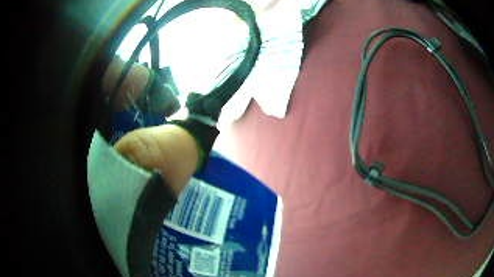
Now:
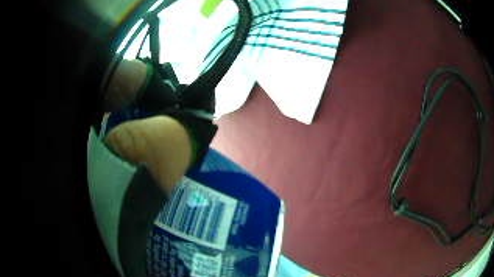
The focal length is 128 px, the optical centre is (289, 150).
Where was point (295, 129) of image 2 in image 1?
[273, 126]
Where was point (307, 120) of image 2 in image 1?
[282, 114]
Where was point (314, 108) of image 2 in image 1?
[286, 103]
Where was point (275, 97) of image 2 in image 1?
[261, 103]
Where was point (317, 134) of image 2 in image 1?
[288, 125]
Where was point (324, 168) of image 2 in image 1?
[295, 155]
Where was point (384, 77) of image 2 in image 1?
[333, 66]
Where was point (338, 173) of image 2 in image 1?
[307, 157]
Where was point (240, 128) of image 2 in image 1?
[238, 135]
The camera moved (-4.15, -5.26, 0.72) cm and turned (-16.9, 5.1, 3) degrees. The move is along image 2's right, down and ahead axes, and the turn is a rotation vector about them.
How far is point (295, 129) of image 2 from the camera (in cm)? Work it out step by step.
Same point in image 1: (273, 126)
Lens distortion: small
With the camera's turn undone = (273, 126) rotated by (16.9, -5.1, -3) degrees = (256, 84)
Parallax in y = 84 - 129 = -45 px
Pixels from centre = 84 - 150 = -66 px
Depth = (focal length * move down - pixels from centre * move ahead) / parallax = (128 * (-5.26) - (-66) * 0.72) / (-45) = (-673.28 - (-47.52)) / (-45) = -625.76 / (-45) = 13.9 cm
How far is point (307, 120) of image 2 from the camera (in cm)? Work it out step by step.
Same point in image 1: (282, 114)
Lens distortion: small
With the camera's turn undone = (282, 114) rotated by (16.9, -5.1, -3) degrees = (265, 68)
Parallax in y = 68 - 120 = -52 px
Pixels from centre = 68 - 150 = -82 px
Depth = (focal length * move down - pixels from centre * move ahead) / parallax = (128 * (-5.26) - (-82) * 0.72) / (-52) = (-673.28 - (-59.04)) / (-52) = -614.24 / (-52) = 11.8 cm
